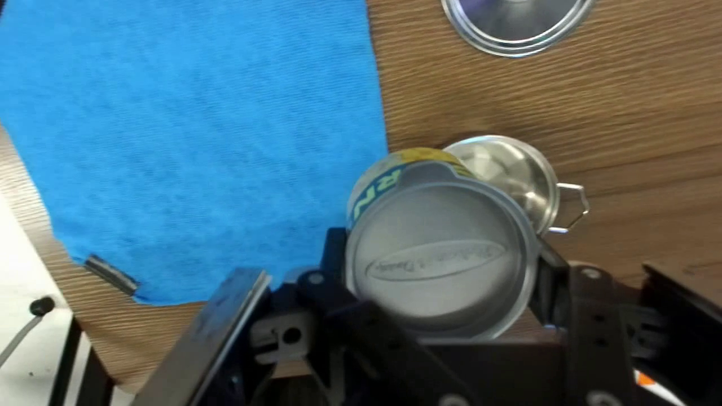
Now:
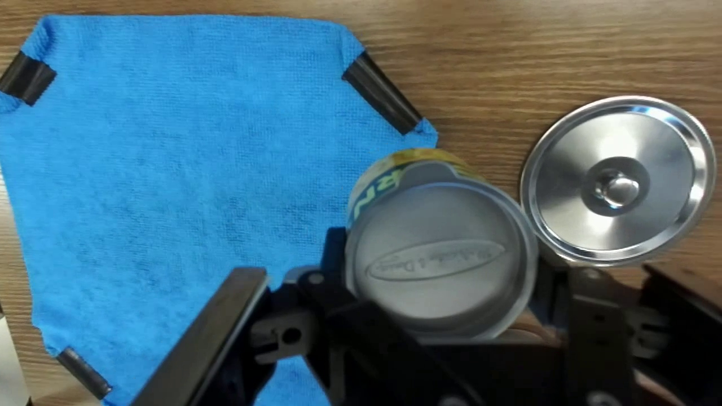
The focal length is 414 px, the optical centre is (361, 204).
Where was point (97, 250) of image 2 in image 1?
[92, 153]
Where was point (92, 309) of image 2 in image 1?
[102, 212]
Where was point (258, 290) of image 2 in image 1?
on the gripper
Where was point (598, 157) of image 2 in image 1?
out of view
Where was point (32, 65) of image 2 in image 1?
out of view
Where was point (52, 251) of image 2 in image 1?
[53, 164]
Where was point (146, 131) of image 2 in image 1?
[105, 24]
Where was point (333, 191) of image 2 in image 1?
[284, 40]
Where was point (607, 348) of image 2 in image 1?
on the gripper
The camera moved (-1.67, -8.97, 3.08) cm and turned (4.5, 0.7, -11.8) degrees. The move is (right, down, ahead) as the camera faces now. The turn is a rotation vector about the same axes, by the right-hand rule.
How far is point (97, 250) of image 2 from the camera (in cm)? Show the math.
Match in image 1: (92, 153)
Lens distortion: small
Without the rotation = (92, 153) rotated by (-4.5, -0.7, 11.8) degrees = (101, 131)
Disparity in y = 131 − 250 = -119 px
Pixels from centre = 131 − 204 = -73 px
Depth = (focal length × move down − pixels from centre × move ahead) / disparity = (414 × (-8.97) − (-73) × 3.08) / (-119) = (-3713.58 − (-224.84)) / (-119) = -3488.74 / (-119) = 29.3 cm
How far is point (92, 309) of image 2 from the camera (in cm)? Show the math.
Match in image 1: (102, 212)
Lens distortion: small
Without the rotation = (102, 212) rotated by (-4.5, -0.7, 11.8) degrees = (96, 190)
Disparity in y = 190 − 309 = -119 px
Pixels from centre = 190 − 204 = -14 px
Depth = (focal length × move down − pixels from centre × move ahead) / disparity = (414 × (-8.97) − (-14) × 3.08) / (-119) = (-3713.58 − (-43.12)) / (-119) = -3670.46 / (-119) = 30.8 cm
